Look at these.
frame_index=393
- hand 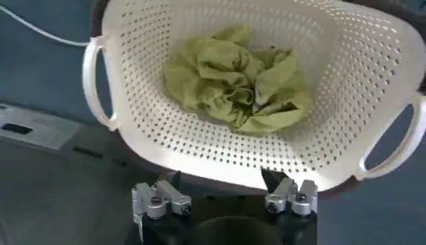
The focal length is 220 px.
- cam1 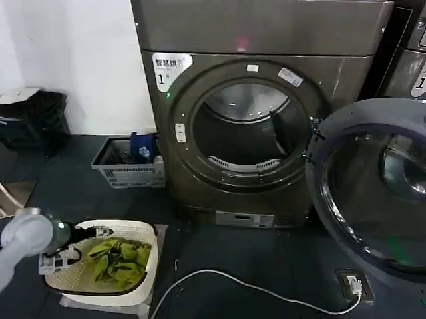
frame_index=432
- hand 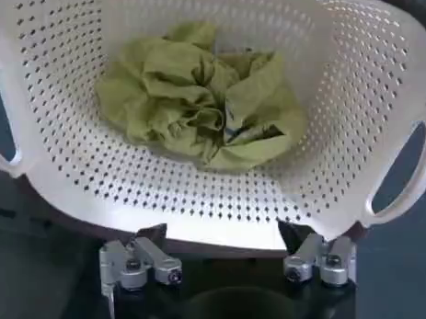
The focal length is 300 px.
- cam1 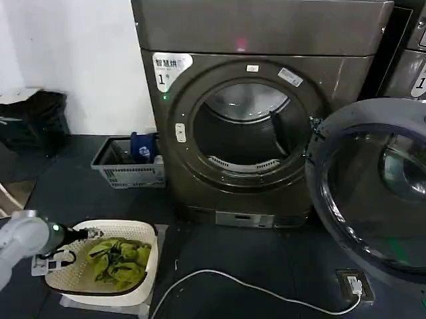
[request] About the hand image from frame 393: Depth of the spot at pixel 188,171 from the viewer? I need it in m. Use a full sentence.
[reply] The depth at the spot at pixel 188,171 is 0.39 metres.
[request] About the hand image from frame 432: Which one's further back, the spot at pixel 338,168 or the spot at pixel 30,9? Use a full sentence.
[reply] Checking the spot at pixel 338,168 against the spot at pixel 30,9, the farther from the camera turns out to be the spot at pixel 338,168.
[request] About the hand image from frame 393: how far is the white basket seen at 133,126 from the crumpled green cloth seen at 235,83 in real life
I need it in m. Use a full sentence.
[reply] In the real scene, the crumpled green cloth seen at 235,83 and the white basket seen at 133,126 are separated by 0.22 metres, point to point.
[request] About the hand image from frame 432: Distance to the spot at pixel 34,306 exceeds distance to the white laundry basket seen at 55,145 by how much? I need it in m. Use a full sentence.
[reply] The depth of the spot at pixel 34,306 minus the depth of the white laundry basket seen at 55,145 comes out to 0.12 metres.
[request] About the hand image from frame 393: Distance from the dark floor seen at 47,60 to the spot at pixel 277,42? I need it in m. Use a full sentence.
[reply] The vector from the spot at pixel 277,42 to the dark floor seen at 47,60 has a length of 0.59 metres.
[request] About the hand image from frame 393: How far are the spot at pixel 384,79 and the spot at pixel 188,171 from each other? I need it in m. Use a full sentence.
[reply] The direct distance between the spot at pixel 384,79 and the spot at pixel 188,171 works out to 0.33 metres.
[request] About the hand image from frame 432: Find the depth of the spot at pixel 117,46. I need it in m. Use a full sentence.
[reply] The spot at pixel 117,46 appears at a camera distance of 0.49 metres.
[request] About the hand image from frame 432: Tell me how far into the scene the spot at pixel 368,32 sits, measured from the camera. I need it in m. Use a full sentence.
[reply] The depth at the spot at pixel 368,32 is 0.35 metres.
